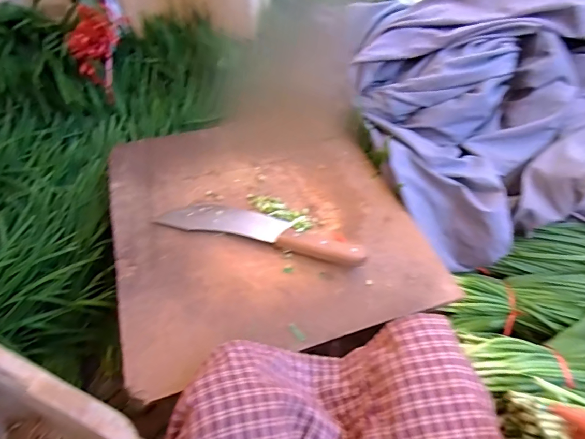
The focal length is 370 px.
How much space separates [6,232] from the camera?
62.6 centimetres

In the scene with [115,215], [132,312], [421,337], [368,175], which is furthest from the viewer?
[368,175]

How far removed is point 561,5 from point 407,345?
57.3 centimetres

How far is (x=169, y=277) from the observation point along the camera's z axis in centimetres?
48.1

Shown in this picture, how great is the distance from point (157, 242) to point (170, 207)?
0.195 ft

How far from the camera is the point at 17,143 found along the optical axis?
65.8 cm

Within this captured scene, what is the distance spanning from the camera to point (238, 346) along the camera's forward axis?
381 mm

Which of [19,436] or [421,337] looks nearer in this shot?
[421,337]

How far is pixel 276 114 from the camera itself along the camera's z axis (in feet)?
2.366

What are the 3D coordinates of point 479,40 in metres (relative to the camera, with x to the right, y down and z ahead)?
(0.299, -0.286, 0.596)

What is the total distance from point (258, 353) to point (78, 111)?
58.8 centimetres

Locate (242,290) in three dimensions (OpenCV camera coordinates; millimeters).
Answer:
(-64, 91, 480)

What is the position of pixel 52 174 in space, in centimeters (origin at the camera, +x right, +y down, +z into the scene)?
(-42.4, -8.0, 65.9)

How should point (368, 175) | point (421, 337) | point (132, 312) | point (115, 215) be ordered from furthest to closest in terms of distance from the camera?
point (368, 175)
point (115, 215)
point (132, 312)
point (421, 337)

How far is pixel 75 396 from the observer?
16.12 inches

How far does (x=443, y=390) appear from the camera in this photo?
1.085 feet

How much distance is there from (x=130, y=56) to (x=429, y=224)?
0.665 m

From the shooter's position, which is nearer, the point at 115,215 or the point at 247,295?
the point at 247,295

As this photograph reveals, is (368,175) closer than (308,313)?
No

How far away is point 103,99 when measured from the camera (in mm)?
740

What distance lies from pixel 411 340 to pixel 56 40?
75.3 centimetres

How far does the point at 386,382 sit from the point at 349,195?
0.313 metres

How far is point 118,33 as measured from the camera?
0.727 metres
